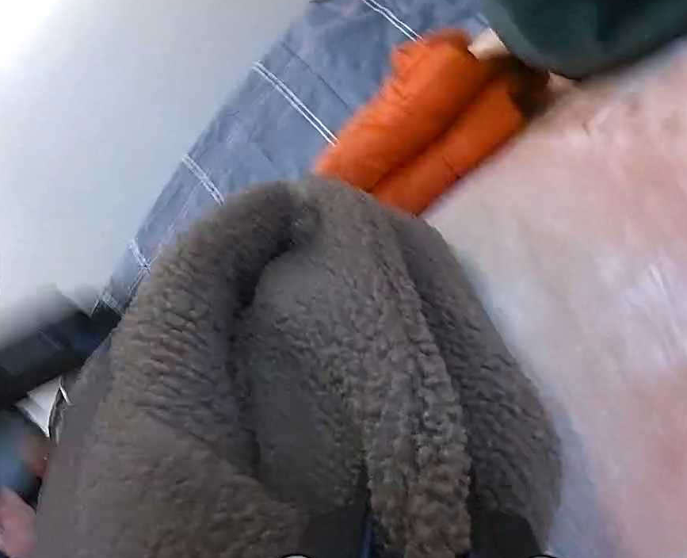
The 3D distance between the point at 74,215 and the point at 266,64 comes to 82 cm.
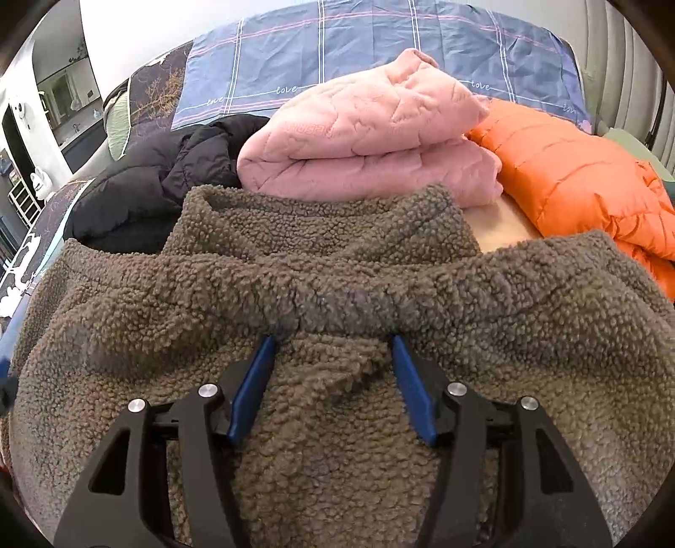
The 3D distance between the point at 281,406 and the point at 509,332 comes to 9 cm.
